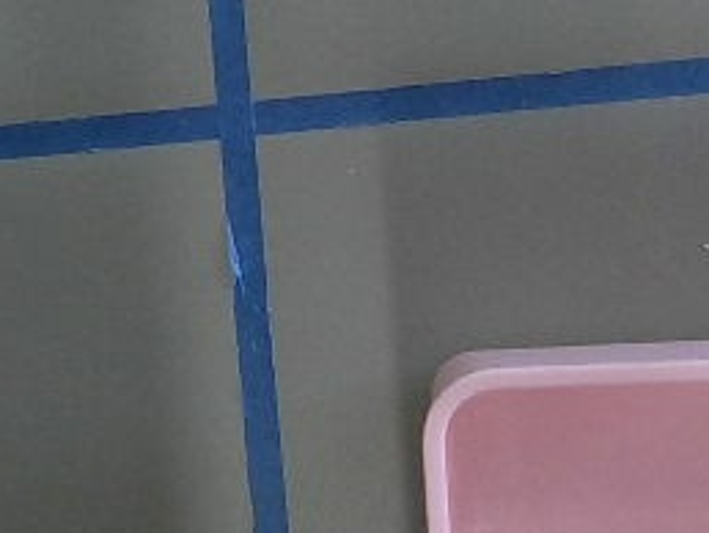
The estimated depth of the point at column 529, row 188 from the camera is 14.3 inches.
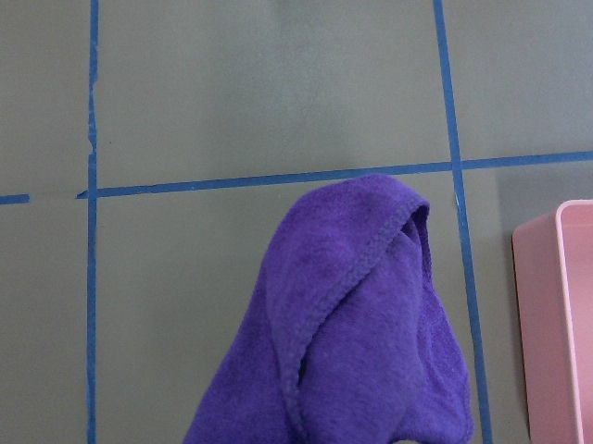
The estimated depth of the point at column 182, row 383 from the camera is 17.5 inches.
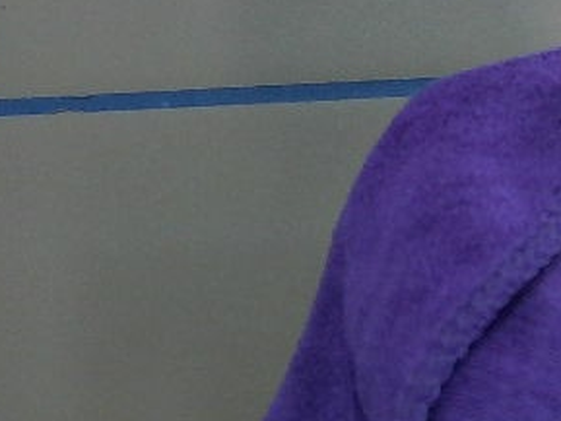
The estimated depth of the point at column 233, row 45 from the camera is 19.7 inches.
